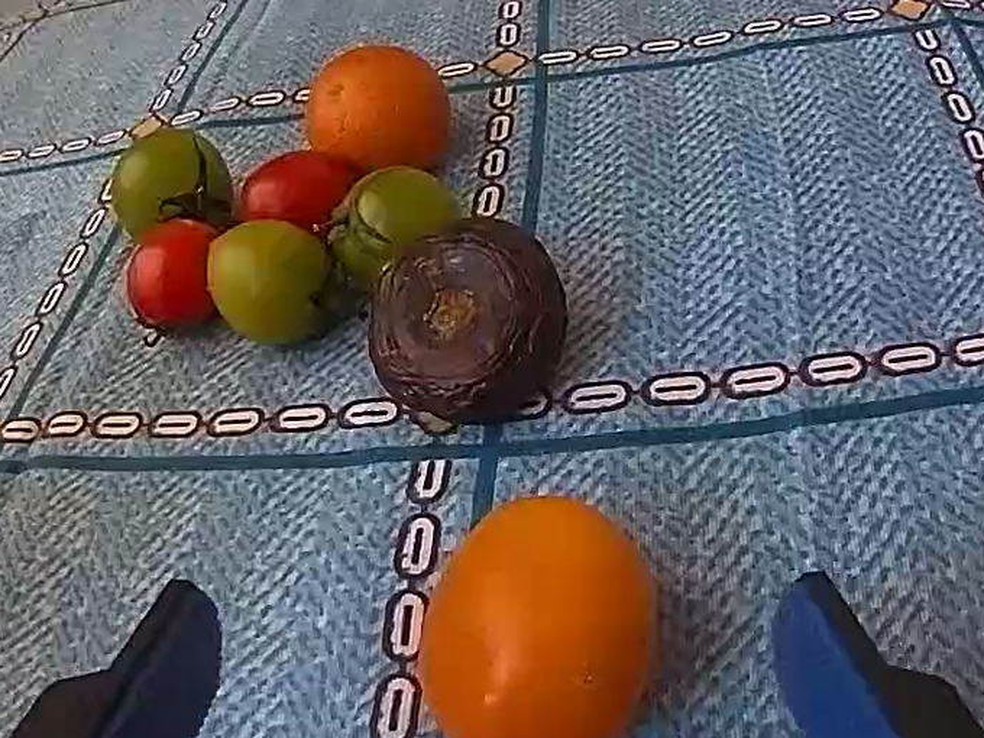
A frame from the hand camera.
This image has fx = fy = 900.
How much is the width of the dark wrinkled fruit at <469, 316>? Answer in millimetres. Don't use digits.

Thirty-eight millimetres

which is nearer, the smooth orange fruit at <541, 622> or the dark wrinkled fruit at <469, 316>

The smooth orange fruit

